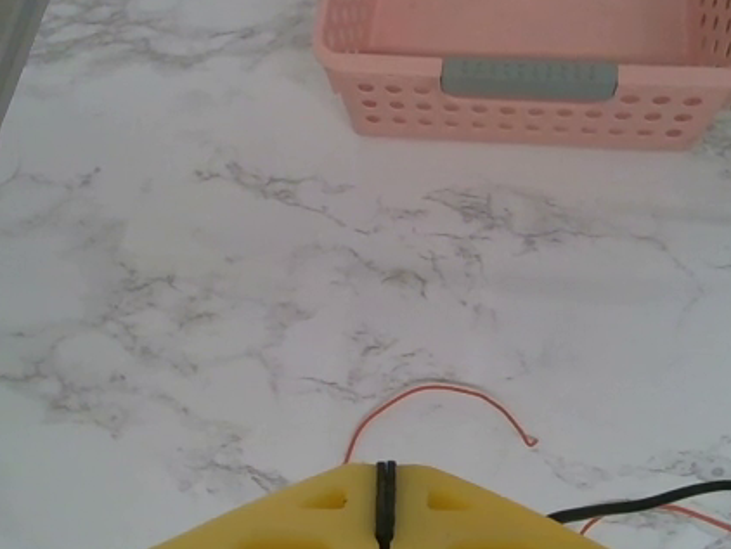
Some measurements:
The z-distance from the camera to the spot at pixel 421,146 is 40 cm.
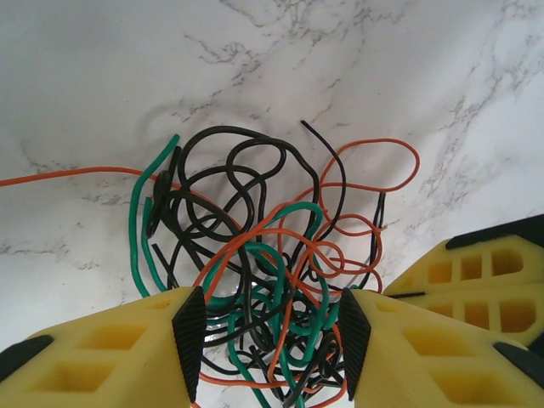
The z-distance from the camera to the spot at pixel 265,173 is 16 cm.
